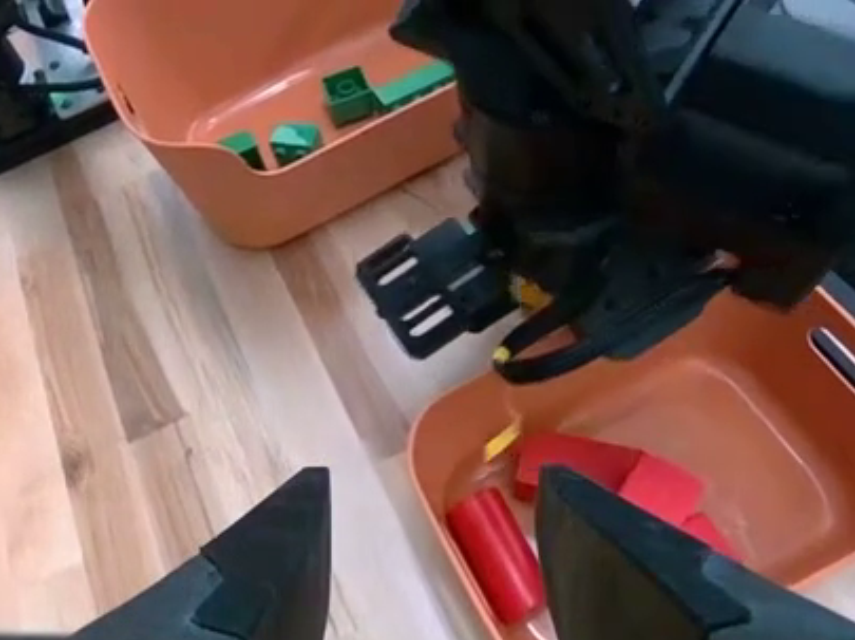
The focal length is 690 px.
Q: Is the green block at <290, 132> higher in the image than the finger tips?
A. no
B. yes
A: B
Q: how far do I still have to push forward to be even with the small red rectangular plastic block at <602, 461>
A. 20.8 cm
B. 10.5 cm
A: A
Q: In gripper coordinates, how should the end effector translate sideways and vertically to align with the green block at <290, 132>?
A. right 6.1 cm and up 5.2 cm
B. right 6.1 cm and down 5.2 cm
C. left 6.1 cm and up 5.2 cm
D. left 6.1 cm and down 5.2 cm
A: C
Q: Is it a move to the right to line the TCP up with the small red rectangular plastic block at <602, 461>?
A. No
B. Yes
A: B
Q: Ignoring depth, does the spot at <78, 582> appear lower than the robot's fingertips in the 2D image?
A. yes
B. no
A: A
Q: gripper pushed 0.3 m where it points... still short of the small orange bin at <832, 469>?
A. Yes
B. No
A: B
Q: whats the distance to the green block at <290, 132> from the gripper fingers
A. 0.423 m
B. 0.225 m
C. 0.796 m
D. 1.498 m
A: A
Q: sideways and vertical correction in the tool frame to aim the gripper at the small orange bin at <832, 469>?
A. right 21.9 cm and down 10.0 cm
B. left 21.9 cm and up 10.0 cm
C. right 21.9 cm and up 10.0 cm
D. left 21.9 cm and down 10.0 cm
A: A
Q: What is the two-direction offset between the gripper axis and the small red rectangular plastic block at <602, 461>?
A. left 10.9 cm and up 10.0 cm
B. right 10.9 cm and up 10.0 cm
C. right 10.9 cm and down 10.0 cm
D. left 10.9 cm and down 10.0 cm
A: C
